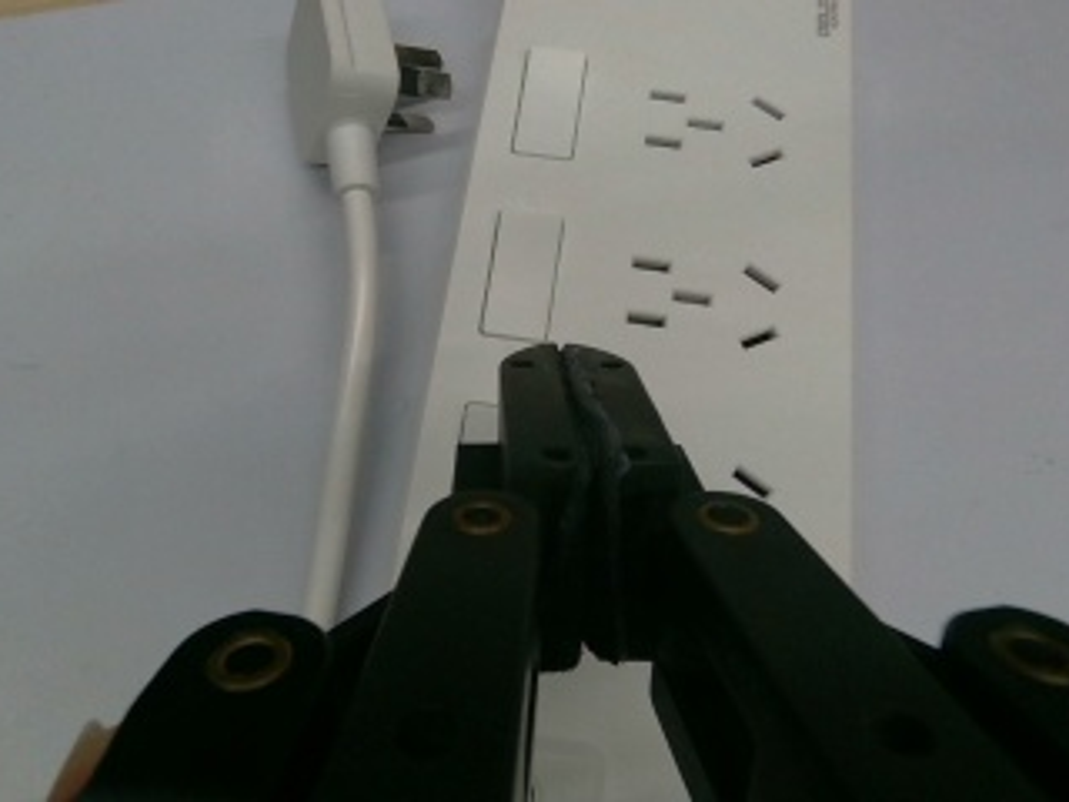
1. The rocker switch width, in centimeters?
About 1.4 centimetres
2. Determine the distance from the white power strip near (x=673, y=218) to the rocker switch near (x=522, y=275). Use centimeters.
About 3.6 centimetres
